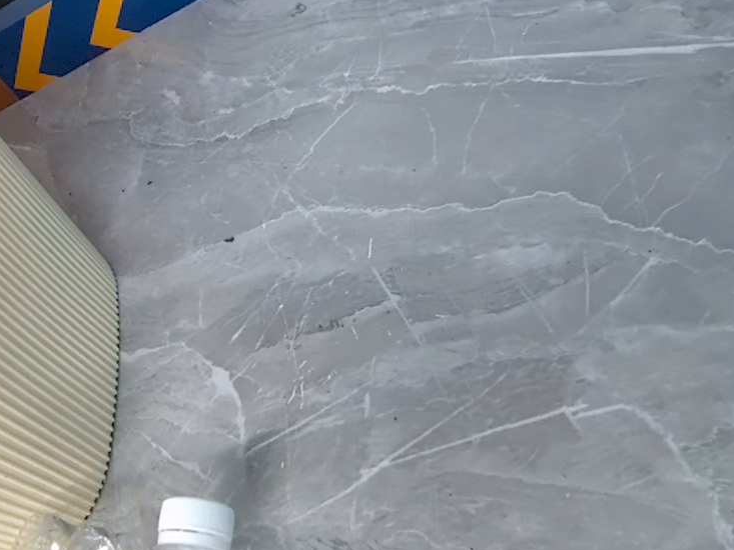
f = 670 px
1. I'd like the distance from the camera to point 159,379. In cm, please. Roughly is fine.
37
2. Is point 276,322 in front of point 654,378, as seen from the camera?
no
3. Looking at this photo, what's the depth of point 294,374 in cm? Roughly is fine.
35
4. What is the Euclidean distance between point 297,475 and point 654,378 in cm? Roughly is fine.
16
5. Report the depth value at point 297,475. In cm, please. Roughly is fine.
32
